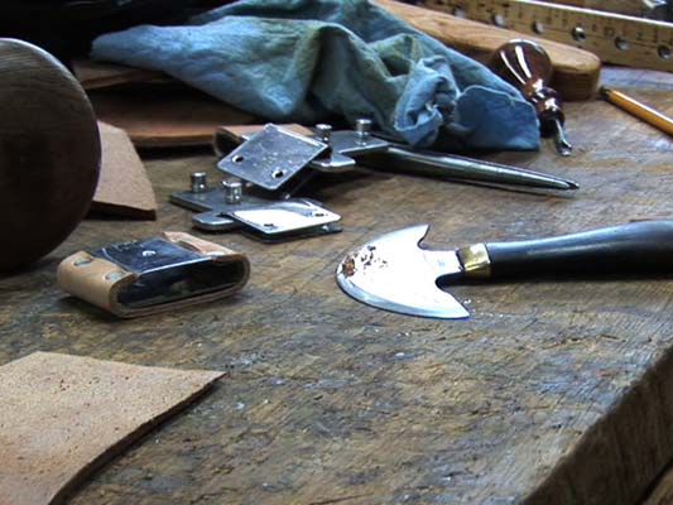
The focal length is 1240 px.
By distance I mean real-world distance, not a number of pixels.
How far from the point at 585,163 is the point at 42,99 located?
0.54 meters

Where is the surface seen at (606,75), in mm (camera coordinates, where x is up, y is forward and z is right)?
(225, 1573, 343)

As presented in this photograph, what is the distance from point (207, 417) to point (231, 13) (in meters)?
0.88

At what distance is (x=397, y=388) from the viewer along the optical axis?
2.09ft

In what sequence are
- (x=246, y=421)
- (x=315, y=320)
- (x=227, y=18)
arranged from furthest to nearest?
(x=227, y=18) > (x=315, y=320) > (x=246, y=421)

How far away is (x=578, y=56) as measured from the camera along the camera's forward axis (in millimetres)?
1427

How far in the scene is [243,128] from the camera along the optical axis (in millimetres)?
1140

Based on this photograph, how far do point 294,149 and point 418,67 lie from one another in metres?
0.21

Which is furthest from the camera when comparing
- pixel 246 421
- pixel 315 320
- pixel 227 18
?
pixel 227 18

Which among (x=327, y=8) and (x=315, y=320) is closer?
(x=315, y=320)

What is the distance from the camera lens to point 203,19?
4.63 ft

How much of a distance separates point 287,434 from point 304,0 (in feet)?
2.90

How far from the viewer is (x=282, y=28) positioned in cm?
127

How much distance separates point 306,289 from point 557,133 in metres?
0.50

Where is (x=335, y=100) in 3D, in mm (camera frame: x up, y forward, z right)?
(149, 1212, -1)

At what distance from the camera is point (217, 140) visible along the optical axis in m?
1.14

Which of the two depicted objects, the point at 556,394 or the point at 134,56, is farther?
the point at 134,56

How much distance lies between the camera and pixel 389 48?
1.26m

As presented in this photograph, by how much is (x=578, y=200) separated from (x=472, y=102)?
0.62 ft

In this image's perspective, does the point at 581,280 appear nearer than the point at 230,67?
Yes

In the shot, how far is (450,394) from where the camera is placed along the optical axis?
63cm

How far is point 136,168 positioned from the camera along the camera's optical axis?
40.1 inches

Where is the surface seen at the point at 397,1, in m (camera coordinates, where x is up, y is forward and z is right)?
(0.33, 1.64, 0.08)
